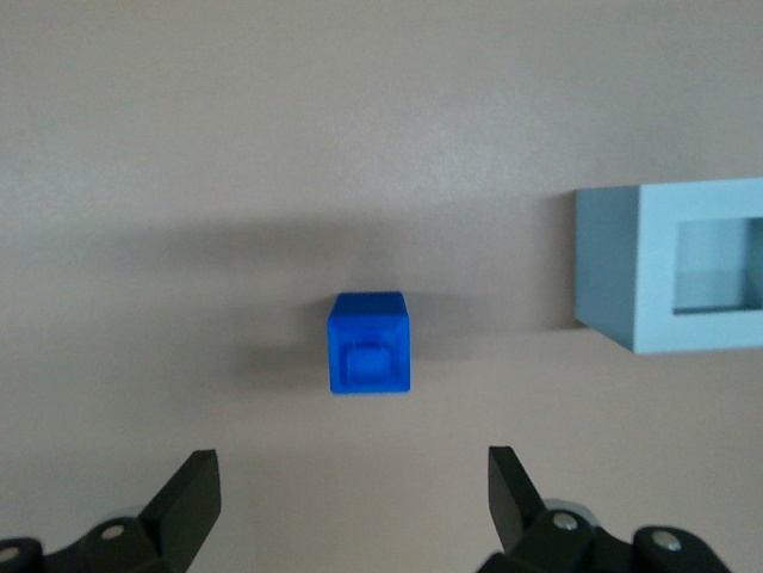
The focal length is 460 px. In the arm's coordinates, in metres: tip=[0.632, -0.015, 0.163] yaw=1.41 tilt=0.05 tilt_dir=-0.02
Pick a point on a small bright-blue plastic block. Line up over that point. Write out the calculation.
Small bright-blue plastic block: at (370, 325)
Where the gripper would land: (368, 355)
Gap right in the image ~ 0.002 m
Gap up in the image ~ 0.015 m
Image right, in the arm's axes = (cos(yaw), sin(yaw)) = (cos(1.41), sin(1.41)) = (0.160, 0.987)
Image up, in the arm's axes = (-sin(yaw), cos(yaw)) = (-0.987, 0.160)
Move = gap right * image right + gap up * image up = 0.002 * (0.160, 0.987) + 0.015 * (-0.987, 0.160) = (-0.014, 0.004) m
New position = tip + move = (0.632, -0.015) + (-0.014, 0.004) = (0.618, -0.011) m
Distance to move = sqrt((-0.014)**2 + 0.004**2) = 0.015 m
Lined up already (within 0.02 m)? 0.015 < 0.02, so yes
